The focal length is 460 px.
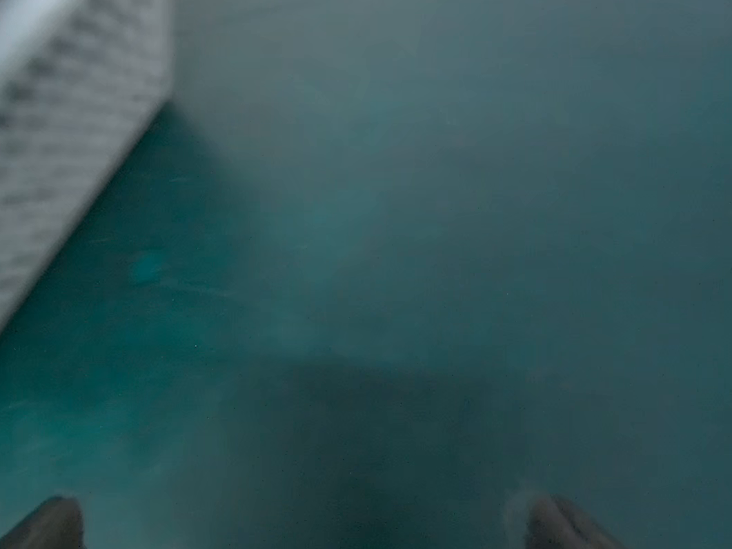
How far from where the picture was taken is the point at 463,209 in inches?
8.43

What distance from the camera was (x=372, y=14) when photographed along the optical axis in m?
0.268

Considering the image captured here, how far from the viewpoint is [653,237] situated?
218 millimetres

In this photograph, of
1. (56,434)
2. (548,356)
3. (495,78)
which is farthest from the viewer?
(495,78)

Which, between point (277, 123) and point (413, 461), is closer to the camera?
point (413, 461)

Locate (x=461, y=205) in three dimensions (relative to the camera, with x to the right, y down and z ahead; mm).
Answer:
(40, -28, 215)

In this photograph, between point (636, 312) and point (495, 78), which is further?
point (495, 78)

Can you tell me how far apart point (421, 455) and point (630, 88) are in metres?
0.201

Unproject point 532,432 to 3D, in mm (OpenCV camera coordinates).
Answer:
(57, 52, 179)

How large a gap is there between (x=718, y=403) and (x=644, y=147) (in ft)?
0.355

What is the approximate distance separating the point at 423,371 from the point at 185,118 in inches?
6.27

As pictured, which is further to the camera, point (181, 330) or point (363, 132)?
point (363, 132)

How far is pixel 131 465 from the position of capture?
0.153m

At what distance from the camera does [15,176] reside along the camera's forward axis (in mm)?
129

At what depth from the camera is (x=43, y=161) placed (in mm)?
141

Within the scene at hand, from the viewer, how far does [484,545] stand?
0.161m

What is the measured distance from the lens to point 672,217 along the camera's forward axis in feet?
0.734

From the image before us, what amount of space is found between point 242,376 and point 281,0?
0.211 meters

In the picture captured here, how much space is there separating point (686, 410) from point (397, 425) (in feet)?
0.337

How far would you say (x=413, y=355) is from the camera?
0.184 metres

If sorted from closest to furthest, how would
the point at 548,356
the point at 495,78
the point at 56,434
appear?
the point at 56,434 < the point at 548,356 < the point at 495,78

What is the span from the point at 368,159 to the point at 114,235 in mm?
120

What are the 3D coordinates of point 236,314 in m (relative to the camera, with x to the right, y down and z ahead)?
(-0.053, 0.015, 0.181)
